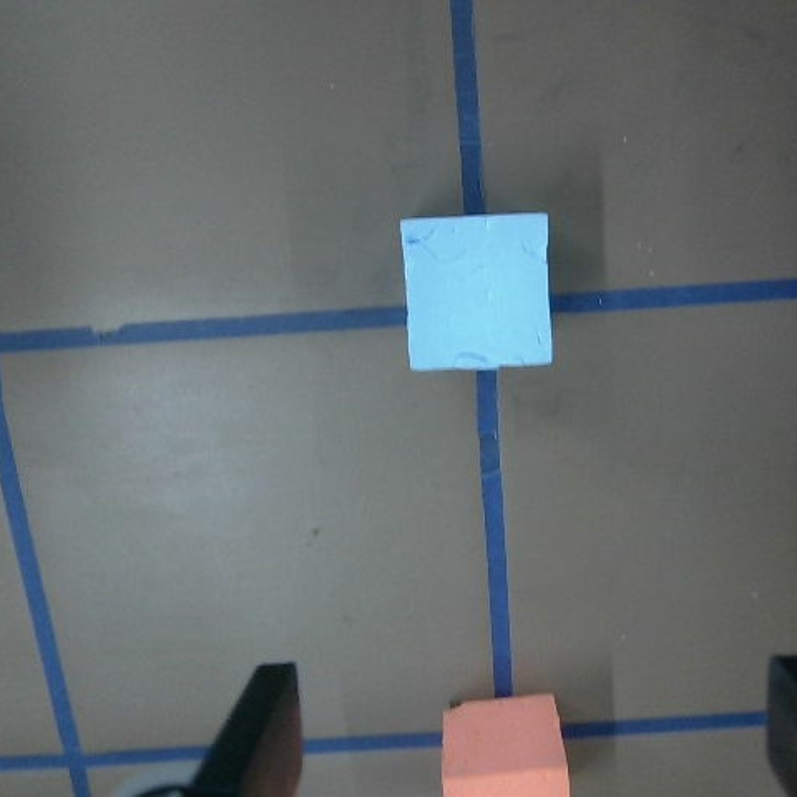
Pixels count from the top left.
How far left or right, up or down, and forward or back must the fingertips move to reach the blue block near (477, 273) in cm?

1.0 left, 9.1 up and 16.1 forward

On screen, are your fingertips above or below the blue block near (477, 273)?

below

